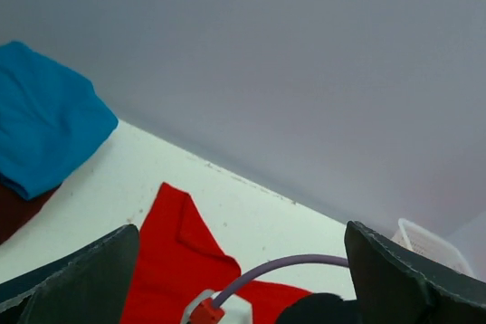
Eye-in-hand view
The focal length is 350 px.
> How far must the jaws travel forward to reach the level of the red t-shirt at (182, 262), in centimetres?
18.1 centimetres
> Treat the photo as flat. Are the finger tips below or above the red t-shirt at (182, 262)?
Above
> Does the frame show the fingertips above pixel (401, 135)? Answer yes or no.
No
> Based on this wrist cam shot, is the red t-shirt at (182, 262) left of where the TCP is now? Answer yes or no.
Yes
